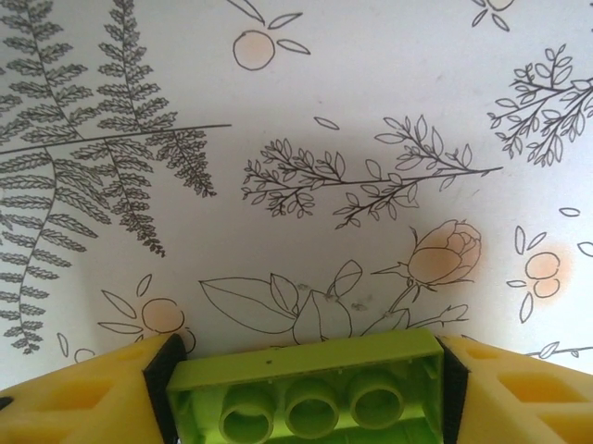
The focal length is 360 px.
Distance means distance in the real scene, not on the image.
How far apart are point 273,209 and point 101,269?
1.75 inches

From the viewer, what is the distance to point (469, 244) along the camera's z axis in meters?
0.089

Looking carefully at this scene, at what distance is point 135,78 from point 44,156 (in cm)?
2.7

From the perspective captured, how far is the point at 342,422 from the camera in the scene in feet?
0.297

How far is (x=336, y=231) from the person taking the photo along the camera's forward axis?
0.284 ft

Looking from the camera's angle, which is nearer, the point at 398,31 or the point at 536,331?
the point at 398,31

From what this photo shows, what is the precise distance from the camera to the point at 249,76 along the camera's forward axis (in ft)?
0.250

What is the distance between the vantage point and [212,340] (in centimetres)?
9.3

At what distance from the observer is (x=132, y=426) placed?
0.069 meters

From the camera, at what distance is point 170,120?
0.256 feet

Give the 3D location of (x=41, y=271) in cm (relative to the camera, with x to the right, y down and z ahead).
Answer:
(-6.3, 1.2, 8.7)

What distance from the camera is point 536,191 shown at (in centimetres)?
8.6

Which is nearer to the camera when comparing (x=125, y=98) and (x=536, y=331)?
(x=125, y=98)

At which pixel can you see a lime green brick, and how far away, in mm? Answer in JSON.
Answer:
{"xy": [296, 407], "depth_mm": 88}

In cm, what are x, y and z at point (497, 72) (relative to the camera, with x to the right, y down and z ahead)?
(4.3, -3.3, 7.8)

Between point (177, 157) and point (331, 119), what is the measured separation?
0.035m

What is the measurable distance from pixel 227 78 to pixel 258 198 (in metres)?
0.027
